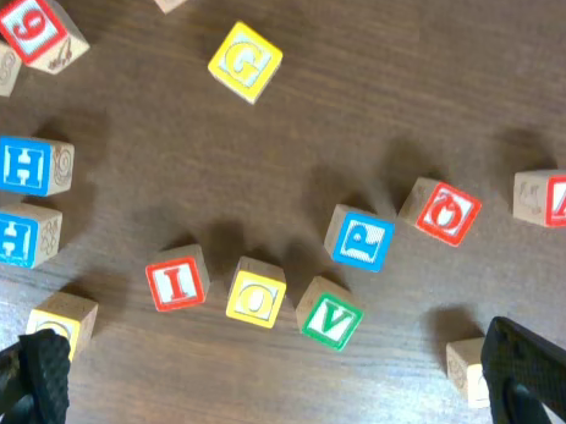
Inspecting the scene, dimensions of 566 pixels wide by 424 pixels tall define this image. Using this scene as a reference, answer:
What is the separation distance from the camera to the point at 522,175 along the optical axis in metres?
0.260

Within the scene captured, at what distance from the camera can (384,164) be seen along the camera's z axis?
260 millimetres

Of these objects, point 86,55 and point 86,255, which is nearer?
point 86,55

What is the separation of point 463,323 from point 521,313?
41 mm

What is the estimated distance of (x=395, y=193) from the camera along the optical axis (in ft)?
0.865

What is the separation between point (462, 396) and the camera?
0.887ft

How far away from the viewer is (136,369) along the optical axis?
27.5 centimetres

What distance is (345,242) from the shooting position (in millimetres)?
236

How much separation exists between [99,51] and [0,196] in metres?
0.114

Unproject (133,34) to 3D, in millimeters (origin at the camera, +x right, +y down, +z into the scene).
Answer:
(-91, -108, 236)

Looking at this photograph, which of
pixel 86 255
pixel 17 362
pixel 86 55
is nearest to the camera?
pixel 17 362

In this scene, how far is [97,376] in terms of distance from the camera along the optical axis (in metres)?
0.274

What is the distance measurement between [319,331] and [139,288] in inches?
4.83

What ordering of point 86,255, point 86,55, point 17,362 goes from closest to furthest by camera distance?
1. point 17,362
2. point 86,55
3. point 86,255

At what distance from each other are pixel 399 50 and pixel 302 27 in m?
0.062

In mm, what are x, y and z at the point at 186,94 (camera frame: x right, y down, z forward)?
(-61, -73, 244)

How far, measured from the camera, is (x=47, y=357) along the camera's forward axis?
0.081 meters

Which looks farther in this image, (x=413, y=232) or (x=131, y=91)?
(x=413, y=232)

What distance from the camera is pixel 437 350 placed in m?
0.286

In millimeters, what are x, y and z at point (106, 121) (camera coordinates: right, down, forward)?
(-111, -57, 244)

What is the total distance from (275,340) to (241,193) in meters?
0.106

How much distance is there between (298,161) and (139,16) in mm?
131

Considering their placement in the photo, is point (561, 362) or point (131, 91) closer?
point (561, 362)
